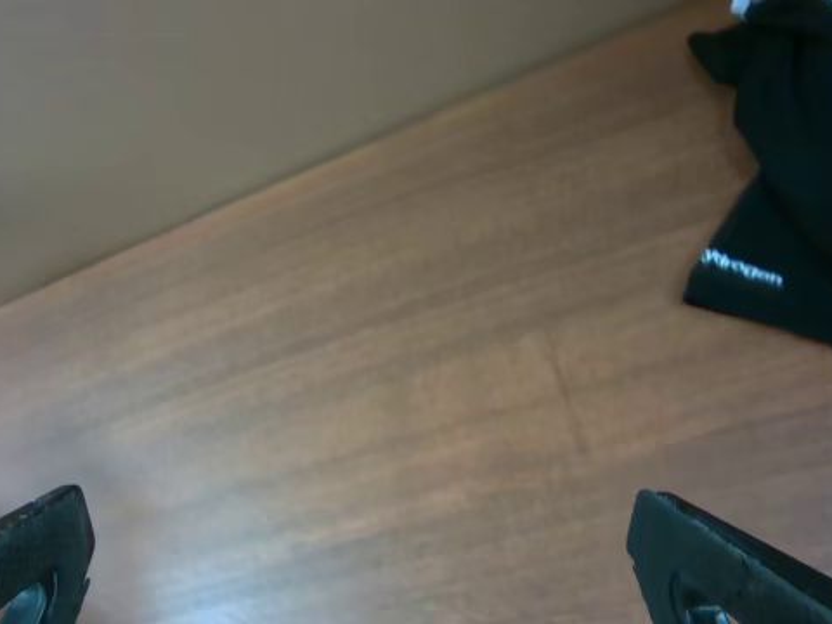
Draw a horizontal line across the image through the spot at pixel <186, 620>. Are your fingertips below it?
No.
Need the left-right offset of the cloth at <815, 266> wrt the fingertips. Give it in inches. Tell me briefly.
Roughly 10.1 inches to the right for the cloth at <815, 266>.
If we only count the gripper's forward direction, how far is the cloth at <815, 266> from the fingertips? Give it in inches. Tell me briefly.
Roughly 9.3 inches.
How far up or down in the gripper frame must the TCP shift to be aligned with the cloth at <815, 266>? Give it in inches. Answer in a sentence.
In the end effector's frame, the vertical correction needed to align with the cloth at <815, 266> is 1.6 inches down.
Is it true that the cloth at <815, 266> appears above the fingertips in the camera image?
Yes.
